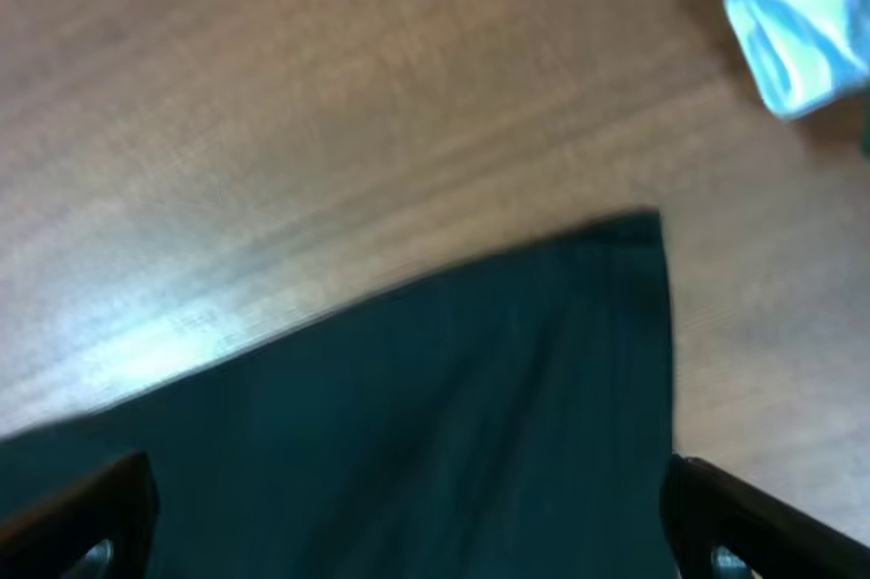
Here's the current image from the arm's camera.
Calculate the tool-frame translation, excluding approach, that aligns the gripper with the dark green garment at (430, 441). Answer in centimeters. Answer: 0.4 cm right, 8.4 cm down.
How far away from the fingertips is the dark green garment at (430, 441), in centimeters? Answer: About 13.6 cm.
